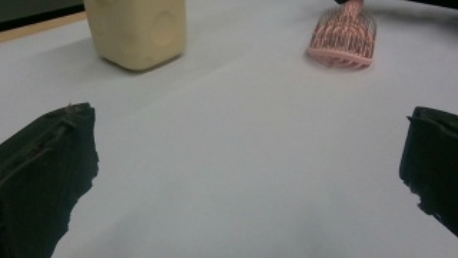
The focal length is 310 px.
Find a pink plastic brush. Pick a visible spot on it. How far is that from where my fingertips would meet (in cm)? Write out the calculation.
Where the fingertips would meet: pixel (245, 125), depth ≈ 11.4 cm
Pink plastic brush: pixel (342, 45), depth ≈ 33.4 cm
Ahead = object depth − fingertip depth = 33.4 − 11.4 = 22.0 cm
Right of the fingertips ≈ 12.4 cm
Down from the fingertips ≈ -7.2 cm
Total distance = √(ahead² + right² + down²) = √(22.0² + 12.4² + (-7.2)²) = 26.3 cm
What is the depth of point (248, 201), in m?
0.19
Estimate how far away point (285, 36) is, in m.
0.41
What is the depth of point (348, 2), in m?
0.45
